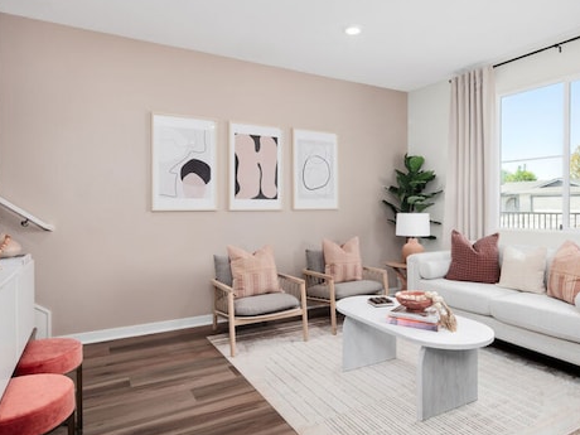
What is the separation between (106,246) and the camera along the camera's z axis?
3.76m

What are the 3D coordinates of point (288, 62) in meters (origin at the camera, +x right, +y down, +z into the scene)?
(-0.01, -1.67, 4.37)

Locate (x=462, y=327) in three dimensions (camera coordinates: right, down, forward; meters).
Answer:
(1.07, 0.68, 2.47)

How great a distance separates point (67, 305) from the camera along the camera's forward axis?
3.62 m

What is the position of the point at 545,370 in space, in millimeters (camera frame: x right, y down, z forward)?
(1853, 1105, 2852)

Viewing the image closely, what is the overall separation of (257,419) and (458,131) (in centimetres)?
375

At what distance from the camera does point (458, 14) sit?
10.6 ft

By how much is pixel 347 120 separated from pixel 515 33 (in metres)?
2.00

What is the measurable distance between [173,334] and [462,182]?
11.4 feet

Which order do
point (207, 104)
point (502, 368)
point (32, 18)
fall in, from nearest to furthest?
point (502, 368)
point (32, 18)
point (207, 104)

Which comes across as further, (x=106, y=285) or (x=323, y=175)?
(x=323, y=175)

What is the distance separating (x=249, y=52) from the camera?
4.09m

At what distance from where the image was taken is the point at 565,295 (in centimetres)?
291

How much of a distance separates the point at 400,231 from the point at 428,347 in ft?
8.08

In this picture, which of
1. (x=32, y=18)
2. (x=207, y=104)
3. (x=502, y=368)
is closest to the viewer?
(x=502, y=368)

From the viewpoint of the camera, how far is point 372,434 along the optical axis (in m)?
2.14

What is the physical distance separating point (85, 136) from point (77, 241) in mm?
915

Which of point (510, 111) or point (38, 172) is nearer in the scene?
point (38, 172)

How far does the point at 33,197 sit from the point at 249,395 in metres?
2.42

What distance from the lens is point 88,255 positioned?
3694 mm

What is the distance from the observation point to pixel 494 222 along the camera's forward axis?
14.2 ft

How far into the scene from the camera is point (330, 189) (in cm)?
483

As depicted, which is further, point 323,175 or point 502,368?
point 323,175
